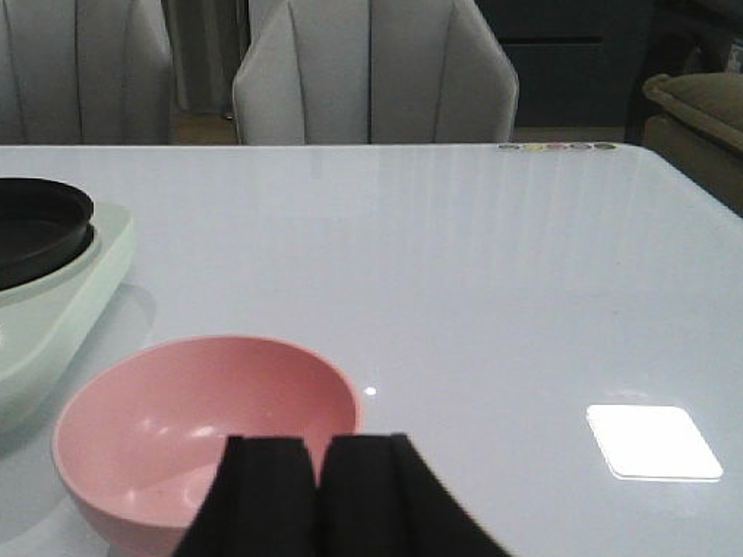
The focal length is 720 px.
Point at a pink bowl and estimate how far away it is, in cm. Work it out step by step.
Position in the image: (138, 442)
Edges: (74, 501), (321, 358)
Apparent span = sqrt((321 - 74)**2 + (501 - 358)**2) = 285 px
True span ~ 13.1 cm
Depth = focal length * true span / apparent span = 720 * 13.1 / 285 = 33.1 cm
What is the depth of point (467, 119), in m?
1.250
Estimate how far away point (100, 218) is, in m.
0.530
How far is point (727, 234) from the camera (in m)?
0.643
